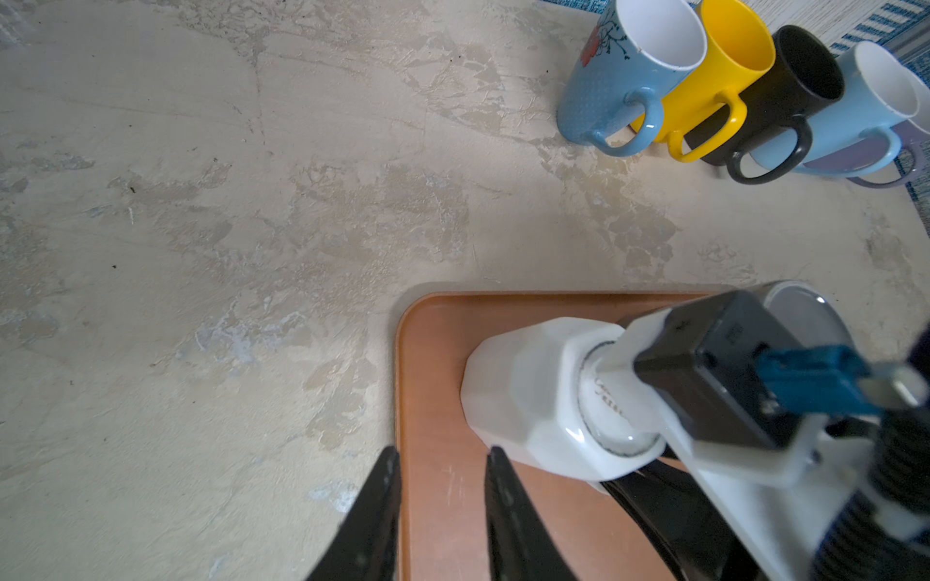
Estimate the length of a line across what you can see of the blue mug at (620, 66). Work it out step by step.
Actual size ~ 7.3 cm
Endpoints: (585, 47), (667, 93)
Size in pixels = sqrt((667 - 585)**2 + (93 - 47)**2) = 94 px
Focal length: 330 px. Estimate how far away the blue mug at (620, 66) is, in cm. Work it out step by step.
Distance = focal length * actual size / size in pixels = 330 * 7.3 / 94 = 25.6 cm
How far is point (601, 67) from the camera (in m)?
0.257
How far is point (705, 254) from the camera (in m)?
0.339
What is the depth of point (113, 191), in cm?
22.2
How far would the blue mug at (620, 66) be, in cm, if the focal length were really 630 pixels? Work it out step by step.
Distance = focal length * actual size / size in pixels = 630 * 7.3 / 94 = 48.9 cm
